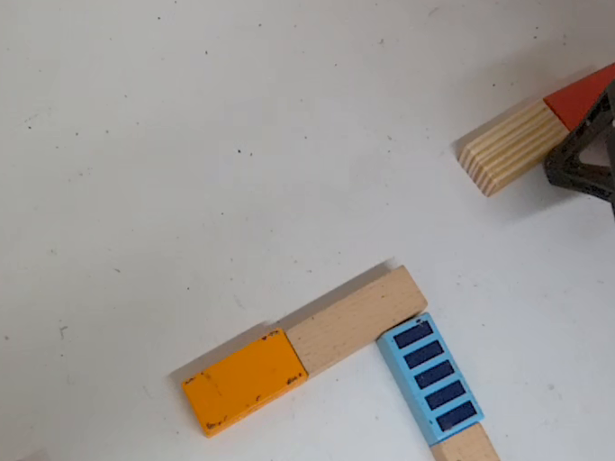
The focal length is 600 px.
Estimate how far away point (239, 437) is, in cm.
30.1
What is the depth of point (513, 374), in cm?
32.0
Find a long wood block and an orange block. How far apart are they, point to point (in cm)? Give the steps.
Long wood block: pixel (343, 326), depth: about 30.9 cm
Orange block: pixel (258, 371), depth: about 29.8 cm
Offset in the image plane: about 4.8 cm
Depth offset = 30.9 - 29.8 = 1.1 cm
Straight-line distance = sqrt(offset in the image plane^2 + depth offset^2) = sqrt(4.8^2 + 1.1^2) = 4.9 cm
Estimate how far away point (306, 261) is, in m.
0.333
